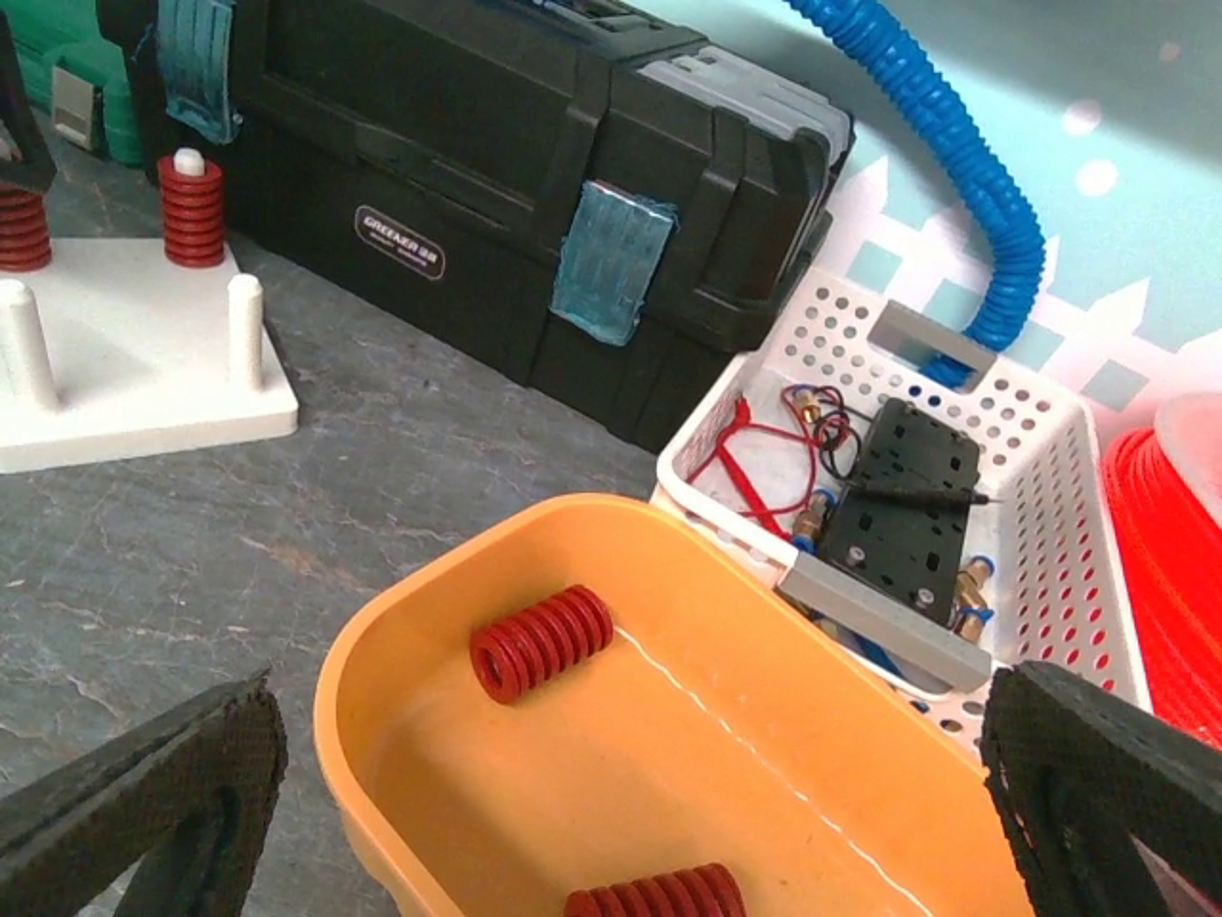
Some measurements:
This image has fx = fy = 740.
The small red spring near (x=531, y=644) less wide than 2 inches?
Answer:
Yes.
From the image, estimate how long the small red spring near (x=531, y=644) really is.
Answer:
2.2 inches.
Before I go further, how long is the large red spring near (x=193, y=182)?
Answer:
2.3 inches.
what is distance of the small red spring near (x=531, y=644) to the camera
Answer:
10.8 inches.
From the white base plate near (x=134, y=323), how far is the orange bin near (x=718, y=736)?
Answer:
13.1 inches.
